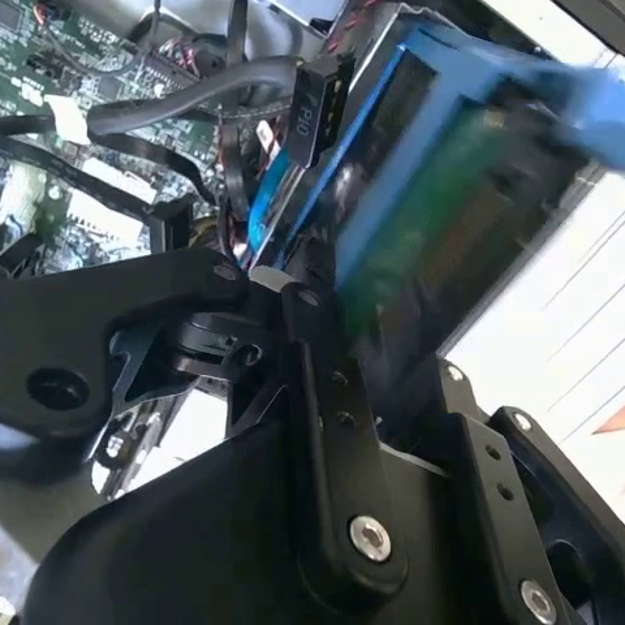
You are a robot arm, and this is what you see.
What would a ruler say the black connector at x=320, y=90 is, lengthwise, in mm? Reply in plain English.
Along its longest axis, the black connector at x=320, y=90 measures 24 millimeters.

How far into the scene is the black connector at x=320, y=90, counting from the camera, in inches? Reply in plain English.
From the lens, the black connector at x=320, y=90 is about 4.3 inches away.

